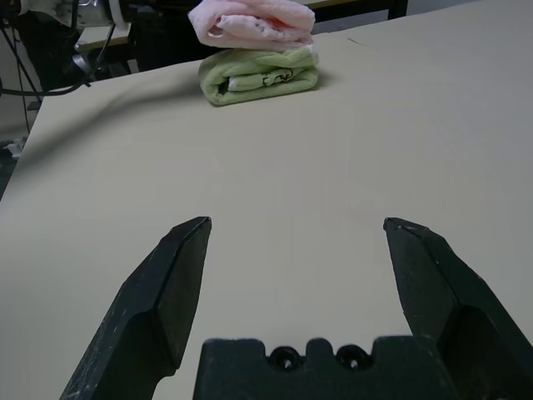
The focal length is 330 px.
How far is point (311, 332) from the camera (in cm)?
18.4
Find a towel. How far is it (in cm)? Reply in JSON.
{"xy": [239, 24], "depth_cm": 41.1}
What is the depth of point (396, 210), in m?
0.258
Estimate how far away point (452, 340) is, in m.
0.081
